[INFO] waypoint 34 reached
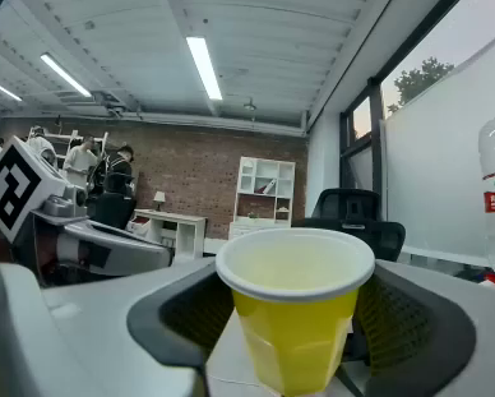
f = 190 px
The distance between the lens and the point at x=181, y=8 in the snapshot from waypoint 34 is 4.5 ft.
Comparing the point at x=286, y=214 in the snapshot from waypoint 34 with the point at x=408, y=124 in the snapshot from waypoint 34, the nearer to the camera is the point at x=408, y=124 in the snapshot from waypoint 34.
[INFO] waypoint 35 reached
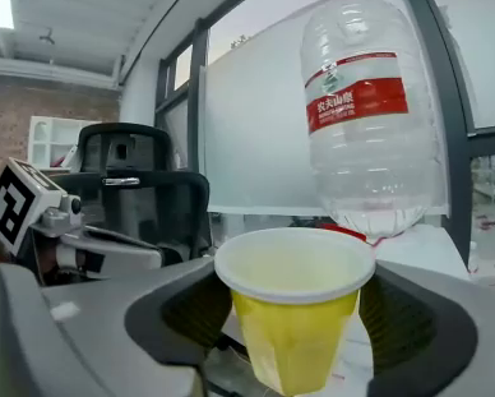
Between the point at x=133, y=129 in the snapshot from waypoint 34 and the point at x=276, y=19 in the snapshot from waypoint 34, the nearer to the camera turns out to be the point at x=276, y=19 in the snapshot from waypoint 34.
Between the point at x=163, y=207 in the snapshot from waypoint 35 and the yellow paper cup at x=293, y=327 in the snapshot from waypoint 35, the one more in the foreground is the yellow paper cup at x=293, y=327 in the snapshot from waypoint 35.
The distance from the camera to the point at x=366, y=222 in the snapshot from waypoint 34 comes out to 2.2 ft.
